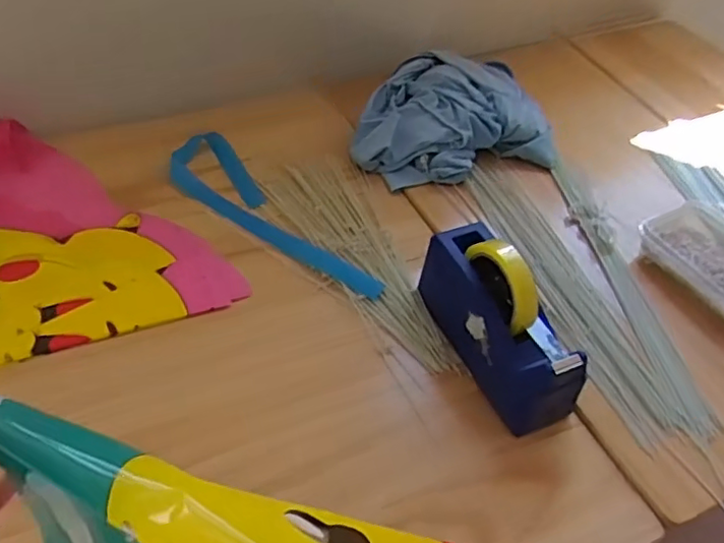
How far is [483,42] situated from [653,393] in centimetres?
100.5

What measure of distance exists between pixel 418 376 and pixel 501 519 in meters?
0.16

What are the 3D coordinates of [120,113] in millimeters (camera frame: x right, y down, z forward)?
(-476, -312, 1231)

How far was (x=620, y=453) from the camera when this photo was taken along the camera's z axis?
0.60 meters

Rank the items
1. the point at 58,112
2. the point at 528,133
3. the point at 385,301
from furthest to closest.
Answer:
the point at 58,112, the point at 528,133, the point at 385,301

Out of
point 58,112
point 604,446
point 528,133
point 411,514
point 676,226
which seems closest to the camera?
point 411,514

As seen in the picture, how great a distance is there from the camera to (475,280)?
61.4 cm

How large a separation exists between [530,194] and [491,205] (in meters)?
0.07

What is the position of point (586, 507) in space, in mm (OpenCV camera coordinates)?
(201, 212, 560)

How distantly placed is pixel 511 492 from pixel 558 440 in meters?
0.08

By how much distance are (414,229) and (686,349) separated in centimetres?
33.6

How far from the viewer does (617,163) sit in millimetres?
913

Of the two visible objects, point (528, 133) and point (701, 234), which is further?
point (528, 133)

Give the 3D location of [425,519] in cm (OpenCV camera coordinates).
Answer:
(5.5, 21.4, 53.9)

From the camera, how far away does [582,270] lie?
0.76m

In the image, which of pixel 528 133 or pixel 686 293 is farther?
pixel 528 133

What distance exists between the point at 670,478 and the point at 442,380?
22.8 cm

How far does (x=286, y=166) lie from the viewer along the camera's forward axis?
84.8cm

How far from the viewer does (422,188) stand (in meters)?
0.84

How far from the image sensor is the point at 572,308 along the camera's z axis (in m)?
0.71

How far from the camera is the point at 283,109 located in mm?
956

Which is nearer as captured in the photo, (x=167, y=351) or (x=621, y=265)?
(x=167, y=351)

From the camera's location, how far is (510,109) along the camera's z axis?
87.9cm
